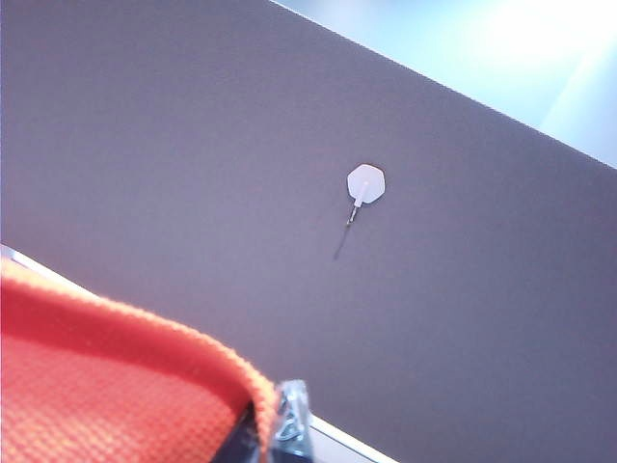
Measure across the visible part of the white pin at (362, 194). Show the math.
True size ≈ 2.7 cm
Opposite edges: (349, 194), (382, 194)
Apparent size = 382 - 349 = 33 px
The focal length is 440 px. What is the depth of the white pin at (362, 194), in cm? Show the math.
Depth = focal length · true size / apparent size = 440 · 2.7 / 33 = 36.0 cm
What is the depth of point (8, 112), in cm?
40.9
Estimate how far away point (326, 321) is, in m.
0.40
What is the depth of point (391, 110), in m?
0.34
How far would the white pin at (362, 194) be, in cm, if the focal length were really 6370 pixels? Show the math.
Depth = focal length · true size / apparent size = 6370 · 2.7 / 33 = 521.2 cm
